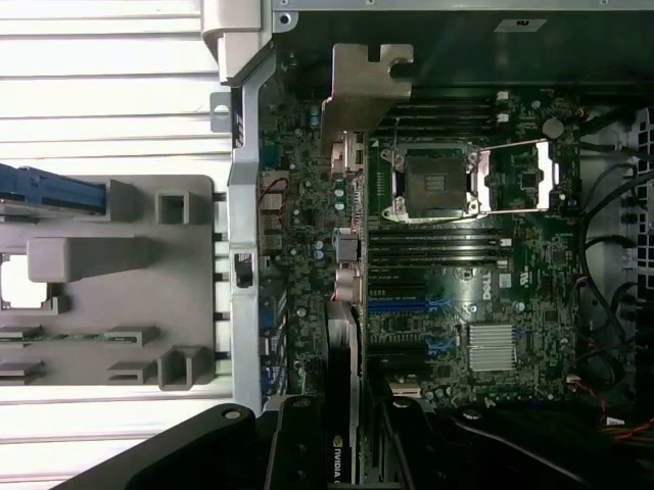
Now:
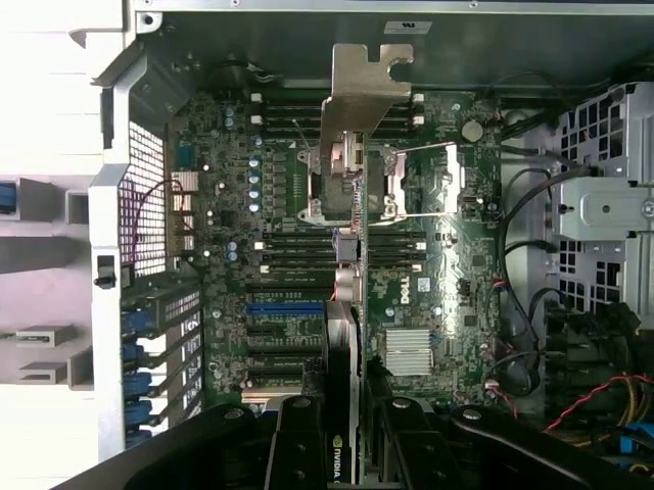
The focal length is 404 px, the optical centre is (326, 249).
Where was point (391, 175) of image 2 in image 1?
[474, 172]
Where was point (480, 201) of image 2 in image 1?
[562, 197]
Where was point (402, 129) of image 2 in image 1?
[483, 126]
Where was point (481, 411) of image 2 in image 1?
on the gripper
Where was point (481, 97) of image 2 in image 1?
[562, 94]
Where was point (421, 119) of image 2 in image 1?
[506, 117]
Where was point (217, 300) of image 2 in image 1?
[301, 299]
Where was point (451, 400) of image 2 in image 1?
[532, 395]
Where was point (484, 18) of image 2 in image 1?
[609, 14]
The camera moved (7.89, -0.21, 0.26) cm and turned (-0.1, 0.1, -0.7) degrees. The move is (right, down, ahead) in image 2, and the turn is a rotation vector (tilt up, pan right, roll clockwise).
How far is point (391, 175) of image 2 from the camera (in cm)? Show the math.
In image 1: (474, 172)
Lens distortion: small
Without the rotation = (474, 172) rotated by (0.1, -0.1, 0.7) degrees = (474, 173)
Shift in x = 474 - 391 = 83 px
Pixels from centre = 474 - 326 = 148 px
Depth = (focal length * move right - pixels from centre * move ahead) / shift = (404 * 7.89 - 148 * 0.26) / 83 = (3187.56 - 38.48) / 83 = 3149.08 / 83 = 37.9 cm
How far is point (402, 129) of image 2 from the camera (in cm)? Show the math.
In image 1: (483, 126)
Lens distortion: small
Without the rotation = (483, 126) rotated by (0.1, -0.1, 0.7) degrees = (484, 127)
Shift in x = 484 - 402 = 82 px
Pixels from centre = 484 - 326 = 158 px
Depth = (focal length * move right - pixels from centre * move ahead) / shift = (404 * 7.89 - 158 * 0.26) / 82 = (3187.56 - 41.08) / 82 = 3146.48 / 82 = 38.4 cm
